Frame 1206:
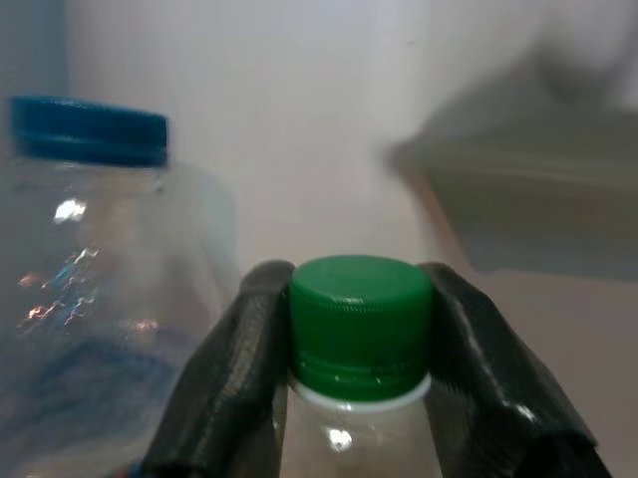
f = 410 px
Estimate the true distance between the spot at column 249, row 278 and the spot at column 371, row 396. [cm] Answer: 3.4
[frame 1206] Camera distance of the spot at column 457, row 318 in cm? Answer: 7.2
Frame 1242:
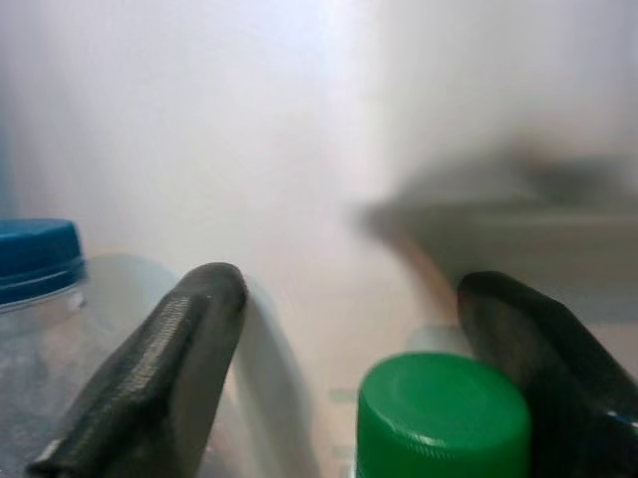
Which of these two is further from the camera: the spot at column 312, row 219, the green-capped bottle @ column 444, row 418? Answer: spot at column 312, row 219
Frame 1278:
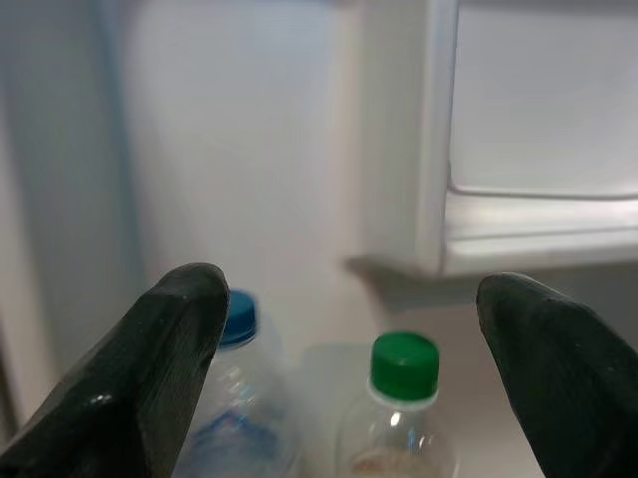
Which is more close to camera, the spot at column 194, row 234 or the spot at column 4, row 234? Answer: spot at column 4, row 234
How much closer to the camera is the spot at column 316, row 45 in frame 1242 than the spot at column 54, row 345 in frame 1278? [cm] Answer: 4.0
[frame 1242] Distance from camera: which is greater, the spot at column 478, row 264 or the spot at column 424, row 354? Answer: spot at column 478, row 264
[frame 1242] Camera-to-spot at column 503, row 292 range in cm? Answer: 9.5
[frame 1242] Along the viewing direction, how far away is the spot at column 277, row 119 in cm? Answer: 9.8
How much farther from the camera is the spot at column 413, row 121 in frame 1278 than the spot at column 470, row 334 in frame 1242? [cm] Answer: 4.4
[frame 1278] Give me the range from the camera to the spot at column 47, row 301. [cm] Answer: 12.7
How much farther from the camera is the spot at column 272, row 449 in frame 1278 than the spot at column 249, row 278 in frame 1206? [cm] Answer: 10.3
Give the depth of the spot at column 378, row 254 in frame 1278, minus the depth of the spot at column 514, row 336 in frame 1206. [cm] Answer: 11.2
